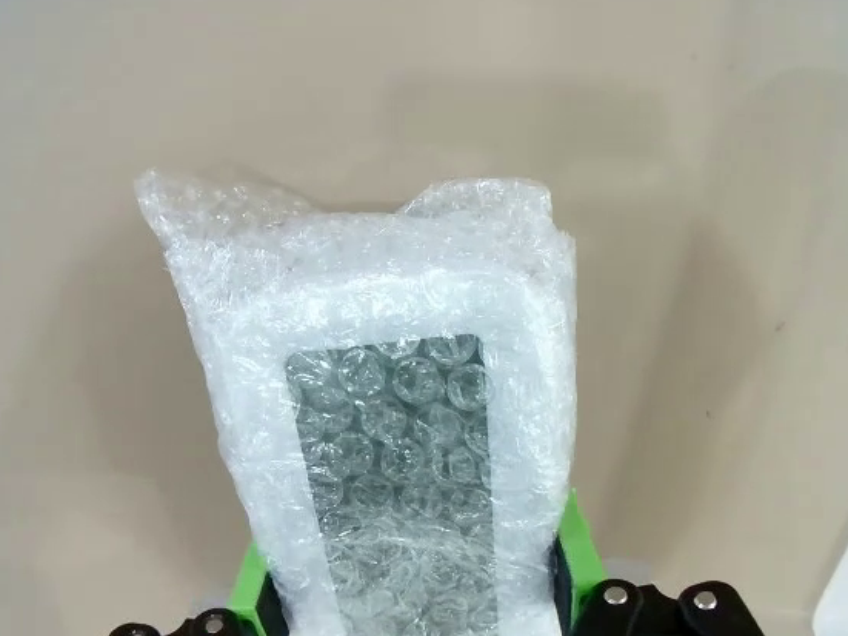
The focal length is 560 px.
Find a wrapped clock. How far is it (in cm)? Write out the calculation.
Position in the image: (382, 468)
Endpoints: (220, 445), (571, 445)
Size in pixels = 571 - 220 = 351 px
True size ≈ 7.3 cm
Distance = focal length × true size / size in pixels = 560 × 7.3 / 351 = 11.6 cm
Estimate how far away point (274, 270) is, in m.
0.100
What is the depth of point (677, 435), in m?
0.172
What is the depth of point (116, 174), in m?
0.149
